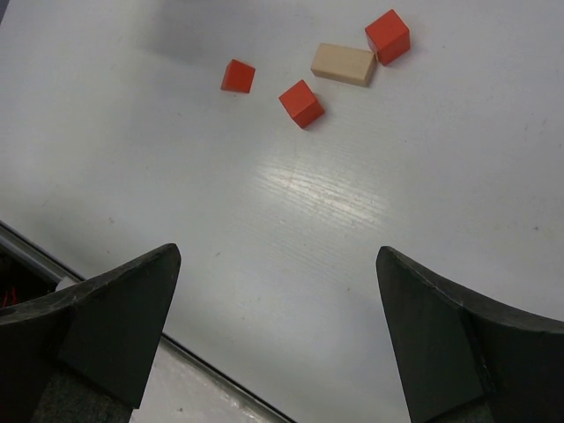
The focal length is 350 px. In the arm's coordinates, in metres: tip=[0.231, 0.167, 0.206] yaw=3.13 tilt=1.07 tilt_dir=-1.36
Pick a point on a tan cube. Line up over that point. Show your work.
Tan cube: pixel (339, 63)
Where the gripper would land: (359, 259)
Offset right in the image ~ -0.010 m
Offset up in the image ~ 0.189 m
Image right, in the arm's axes = (cos(yaw), sin(yaw)) = (cos(3.13), sin(3.13)) = (-1.000, 0.012)
Image up, in the arm's axes = (-sin(yaw), cos(yaw)) = (-0.012, -1.000)
Move = offset right * image right + offset up * image up = -0.010 * (-1.000, 0.012) + 0.189 * (-0.012, -1.000) = (0.008, -0.189) m
Target = tip + move = (0.231, 0.167) + (0.008, -0.189) = (0.239, -0.022) m
Length of the move = sqrt(0.008**2 + (-0.189)**2) = 0.189 m
Lined up already (within 0.02 m)? 0.189 >= 0.02, so no
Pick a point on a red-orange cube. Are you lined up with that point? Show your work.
Red-orange cube: pixel (386, 33)
Where the gripper would land: (359, 259)
Offset right in the image ~ 0.037 m
Offset up in the image ~ 0.199 m
Image right, in the arm's axes = (cos(yaw), sin(yaw)) = (cos(3.13), sin(3.13)) = (-1.000, 0.012)
Image up, in the arm's axes = (-sin(yaw), cos(yaw)) = (-0.012, -1.000)
Move = offset right * image right + offset up * image up = 0.037 * (-1.000, 0.012) + 0.199 * (-0.012, -1.000) = (-0.039, -0.199) m
Target = tip + move = (0.231, 0.167) + (-0.039, -0.199) = (0.192, -0.032) m
Length of the move = sqrt((-0.039)**2 + (-0.199)**2) = 0.203 m
Lined up (within 0.02 m)? 0.203 >= 0.02, so no
